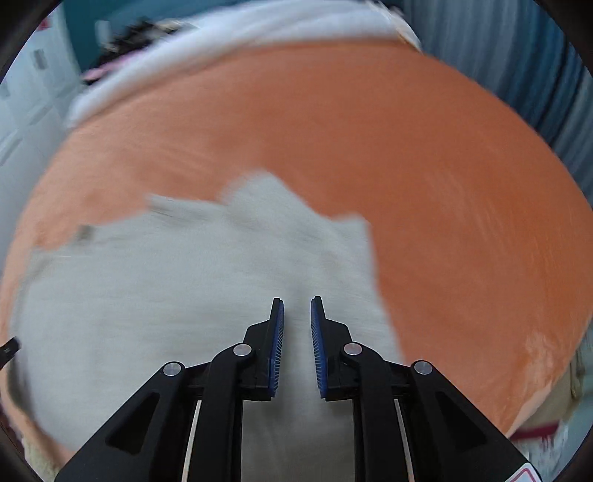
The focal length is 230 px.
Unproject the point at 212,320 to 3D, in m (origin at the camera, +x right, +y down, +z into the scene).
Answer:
(-0.058, 0.048, 0.146)

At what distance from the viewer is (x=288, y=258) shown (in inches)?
6.50

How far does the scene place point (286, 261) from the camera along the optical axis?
0.164 m

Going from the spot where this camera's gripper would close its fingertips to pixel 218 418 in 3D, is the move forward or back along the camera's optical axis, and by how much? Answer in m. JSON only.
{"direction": "back", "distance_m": 0.078}

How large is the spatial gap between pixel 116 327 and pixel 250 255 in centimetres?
13.4

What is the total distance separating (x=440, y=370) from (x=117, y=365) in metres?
0.254

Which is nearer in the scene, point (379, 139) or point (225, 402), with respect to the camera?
point (225, 402)

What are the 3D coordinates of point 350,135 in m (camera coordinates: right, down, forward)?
(0.069, -0.150, 0.270)

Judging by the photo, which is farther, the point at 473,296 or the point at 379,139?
the point at 379,139

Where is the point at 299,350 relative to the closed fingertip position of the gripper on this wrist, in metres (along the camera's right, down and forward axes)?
(0.000, 0.026, 0.008)

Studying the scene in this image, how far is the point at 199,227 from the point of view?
18.2cm

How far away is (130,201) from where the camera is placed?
9.43 inches

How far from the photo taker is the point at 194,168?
10.05 inches

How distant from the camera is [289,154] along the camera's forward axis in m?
0.253

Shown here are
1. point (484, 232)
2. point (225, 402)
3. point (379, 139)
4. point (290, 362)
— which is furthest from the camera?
point (379, 139)

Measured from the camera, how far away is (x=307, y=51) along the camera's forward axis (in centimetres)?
53.1

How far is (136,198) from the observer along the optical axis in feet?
0.790

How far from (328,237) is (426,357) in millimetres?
122

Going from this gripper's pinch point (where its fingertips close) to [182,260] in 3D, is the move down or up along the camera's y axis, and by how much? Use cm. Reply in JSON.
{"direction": "up", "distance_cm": 2.9}

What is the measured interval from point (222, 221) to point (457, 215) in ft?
0.762

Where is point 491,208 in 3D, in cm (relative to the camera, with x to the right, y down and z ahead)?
(23.8, -5.2, 20.6)

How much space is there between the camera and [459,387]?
0.125 m

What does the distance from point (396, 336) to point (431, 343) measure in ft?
0.103

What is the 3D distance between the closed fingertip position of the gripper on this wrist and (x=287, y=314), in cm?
2.0

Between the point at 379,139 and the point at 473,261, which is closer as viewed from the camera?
the point at 473,261

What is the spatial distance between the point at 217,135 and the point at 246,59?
49.1 centimetres

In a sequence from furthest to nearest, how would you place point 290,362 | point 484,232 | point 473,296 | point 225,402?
point 484,232 → point 473,296 → point 290,362 → point 225,402
